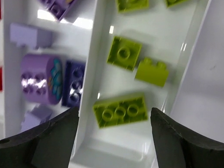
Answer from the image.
Question: Would the blurred small lime brick seen at (151, 72) make it through a 1 centimeter-wide passage?
Answer: No.

Question: So how long's the blurred small lime brick seen at (151, 72)?
Answer: 3.2 centimeters.

Question: How far does the three-stud lime brick seen at (120, 111) sit from the blurred small lime brick seen at (151, 72)?
Answer: 6.3 centimeters.

